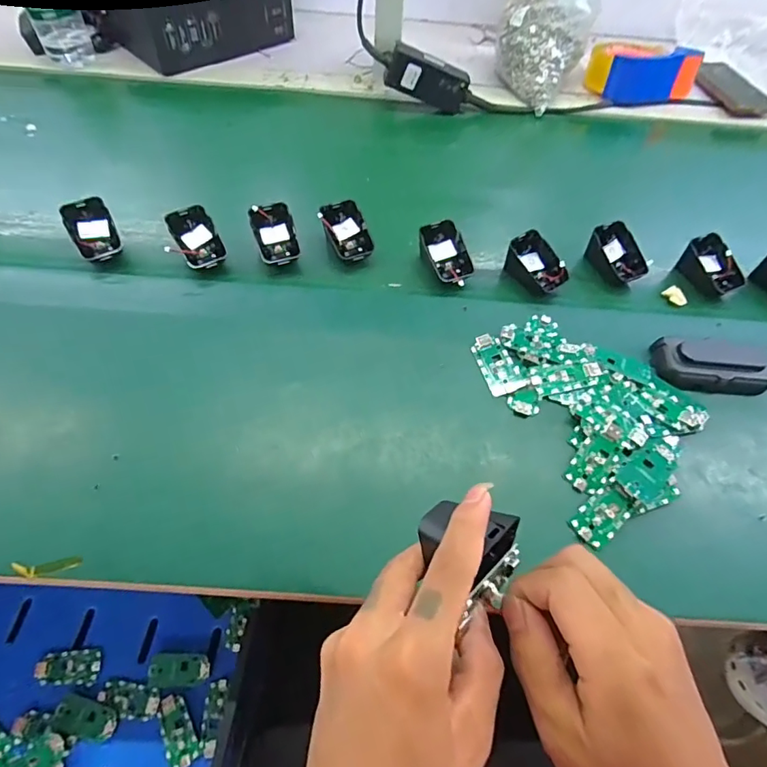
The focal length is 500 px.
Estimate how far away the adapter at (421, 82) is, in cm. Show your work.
Endpoints: (389, 62), (466, 97)
Actual size ≈ 11.9 cm
Apparent size = √((466 - 389)² + (97 - 62)²) = 85 px
Distance from the camera = focal length × actual size / apparent size = 500 × 11.9 / 85 = 70.0 cm
